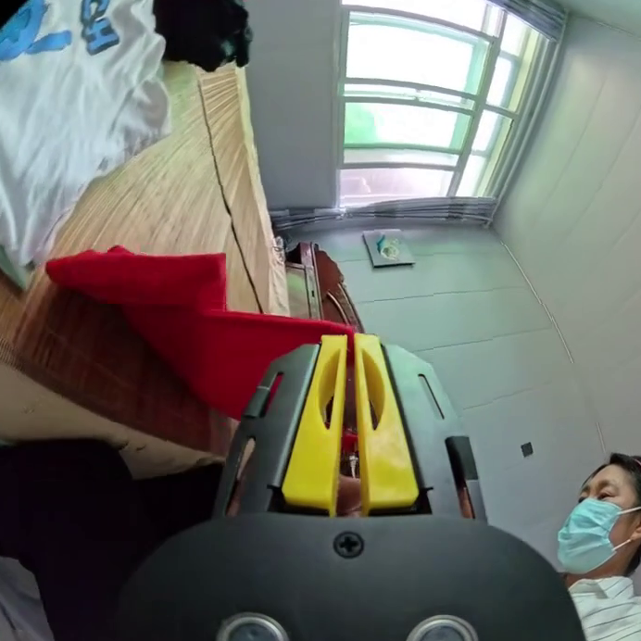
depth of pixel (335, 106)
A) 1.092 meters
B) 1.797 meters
B) 1.797 meters
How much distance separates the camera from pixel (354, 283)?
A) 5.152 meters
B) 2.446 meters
B) 2.446 meters
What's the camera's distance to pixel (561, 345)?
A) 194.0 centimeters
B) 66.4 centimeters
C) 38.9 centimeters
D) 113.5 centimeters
A) 194.0 centimeters
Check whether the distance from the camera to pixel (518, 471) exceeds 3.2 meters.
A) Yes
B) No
B) No
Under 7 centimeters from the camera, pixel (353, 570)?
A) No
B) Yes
B) Yes
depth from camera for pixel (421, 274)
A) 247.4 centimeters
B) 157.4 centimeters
A) 247.4 centimeters
